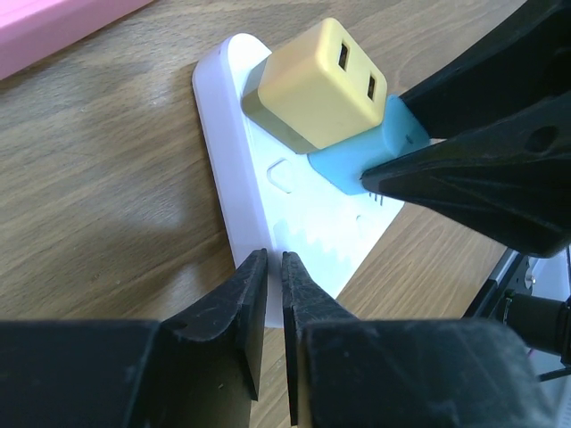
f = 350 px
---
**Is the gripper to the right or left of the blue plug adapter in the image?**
left

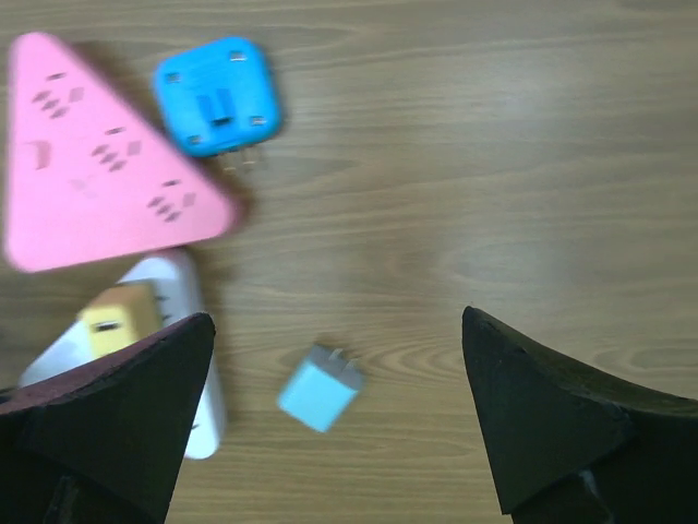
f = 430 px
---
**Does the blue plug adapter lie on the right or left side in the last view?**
left

